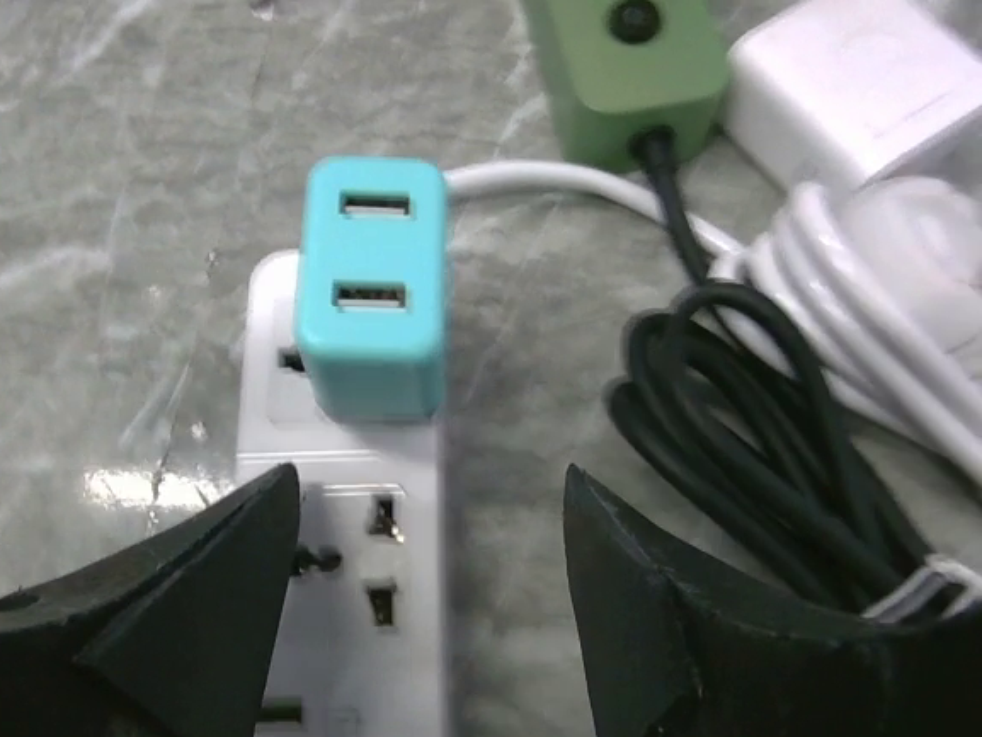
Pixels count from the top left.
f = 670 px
Question: If the green power strip at <632, 67> were perfectly sharp in this shot, would any blur on the plug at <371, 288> come from it being in front of the focus or behind the focus?
Answer: In front of the focus.

Question: Which side of the white adapter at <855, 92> would you tap to send it away from the middle of the picture, left or right?
Answer: Left.

Question: In a depth map from this camera where larger values mean farther, would the green power strip at <632, 67> have a smaller value than the plug?
Answer: No.

Question: Would a gripper entering from the left border of the photo reach the white adapter sooner than one entering from the right border?
Answer: No.

Question: Starting your eye at the plug in the image and moving it to the green power strip at <632, 67>, does your gaze move right or left?
Answer: Right.

